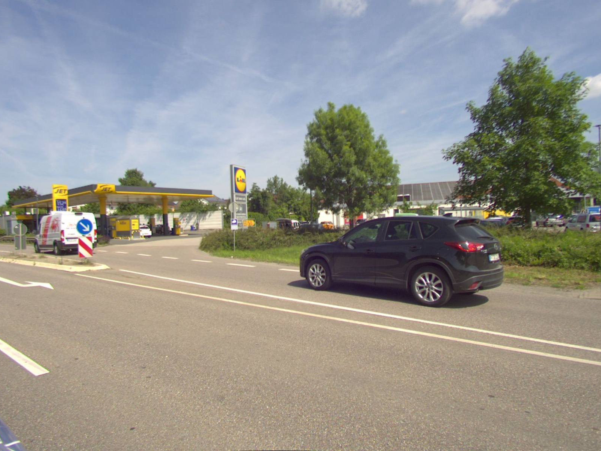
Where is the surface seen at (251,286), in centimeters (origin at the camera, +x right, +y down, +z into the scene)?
(-126, 152, 958)

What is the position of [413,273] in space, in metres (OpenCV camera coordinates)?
(2.09, 0.87, 7.11)

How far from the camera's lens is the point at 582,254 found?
41.4 ft

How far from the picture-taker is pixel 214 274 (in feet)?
40.6

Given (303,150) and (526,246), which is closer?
(526,246)

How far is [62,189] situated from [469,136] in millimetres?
38590

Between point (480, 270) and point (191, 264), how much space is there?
1234 cm

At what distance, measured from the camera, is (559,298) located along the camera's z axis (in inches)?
298

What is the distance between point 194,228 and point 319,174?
164 ft

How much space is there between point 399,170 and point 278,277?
1201cm

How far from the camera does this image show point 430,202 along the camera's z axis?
2598 inches

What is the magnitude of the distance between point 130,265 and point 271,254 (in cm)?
713

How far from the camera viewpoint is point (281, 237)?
69.9ft

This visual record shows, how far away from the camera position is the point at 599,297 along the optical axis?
7.50m

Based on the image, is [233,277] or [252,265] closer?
[233,277]

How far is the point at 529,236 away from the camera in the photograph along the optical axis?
20.8 ft

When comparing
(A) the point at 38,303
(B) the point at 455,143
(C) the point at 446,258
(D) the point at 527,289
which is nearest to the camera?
(D) the point at 527,289

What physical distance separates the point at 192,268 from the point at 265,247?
7203 millimetres

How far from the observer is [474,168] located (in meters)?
19.3

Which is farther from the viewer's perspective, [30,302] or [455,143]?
[455,143]

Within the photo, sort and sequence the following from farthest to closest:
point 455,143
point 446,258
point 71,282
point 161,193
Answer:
1. point 161,193
2. point 455,143
3. point 71,282
4. point 446,258

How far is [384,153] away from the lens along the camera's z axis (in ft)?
70.7

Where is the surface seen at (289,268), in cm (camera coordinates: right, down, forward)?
(-43, 157, 1428)
